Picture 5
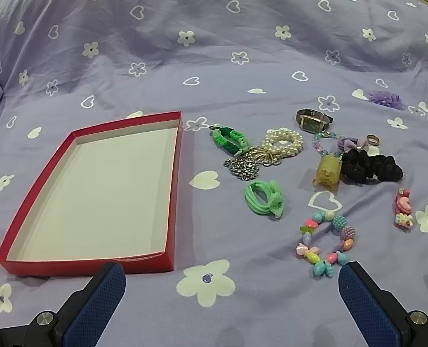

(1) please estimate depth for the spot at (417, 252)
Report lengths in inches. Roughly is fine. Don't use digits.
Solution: seven inches
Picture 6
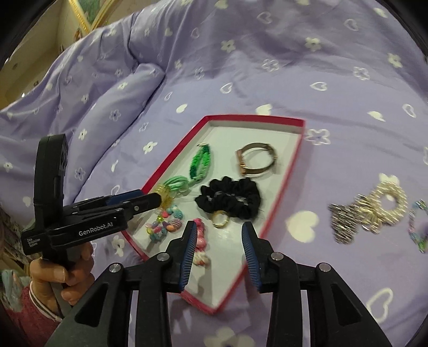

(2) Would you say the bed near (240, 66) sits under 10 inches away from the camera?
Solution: no
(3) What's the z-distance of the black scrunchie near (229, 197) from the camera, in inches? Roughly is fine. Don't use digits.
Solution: eight inches
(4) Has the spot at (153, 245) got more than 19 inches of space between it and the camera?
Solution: no
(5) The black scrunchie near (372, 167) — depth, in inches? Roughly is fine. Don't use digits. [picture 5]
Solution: eleven inches
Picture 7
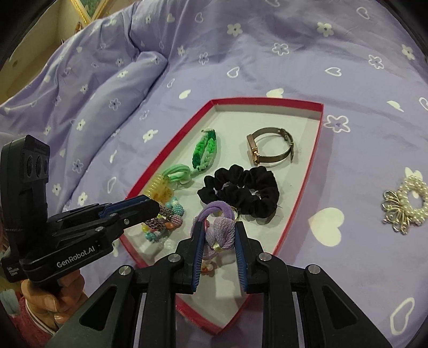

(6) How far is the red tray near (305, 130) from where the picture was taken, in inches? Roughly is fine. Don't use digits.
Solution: eight inches
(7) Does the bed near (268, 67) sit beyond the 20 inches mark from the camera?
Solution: no
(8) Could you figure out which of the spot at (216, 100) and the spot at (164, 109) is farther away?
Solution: the spot at (164, 109)
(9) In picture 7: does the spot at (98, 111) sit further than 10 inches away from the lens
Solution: yes
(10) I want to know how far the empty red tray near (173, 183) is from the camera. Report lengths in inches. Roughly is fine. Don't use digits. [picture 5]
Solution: eleven inches
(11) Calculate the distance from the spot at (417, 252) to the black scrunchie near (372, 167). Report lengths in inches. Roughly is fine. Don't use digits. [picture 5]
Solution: five inches
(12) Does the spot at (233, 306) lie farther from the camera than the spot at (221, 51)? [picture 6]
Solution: no
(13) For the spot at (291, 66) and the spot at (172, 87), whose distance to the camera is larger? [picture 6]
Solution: the spot at (172, 87)
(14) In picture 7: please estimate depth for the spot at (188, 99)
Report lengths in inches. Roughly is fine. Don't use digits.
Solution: fifteen inches
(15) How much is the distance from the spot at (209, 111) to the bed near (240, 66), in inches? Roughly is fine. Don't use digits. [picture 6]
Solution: seven inches
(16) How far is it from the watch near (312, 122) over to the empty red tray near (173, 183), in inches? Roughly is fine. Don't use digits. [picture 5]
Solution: nine inches
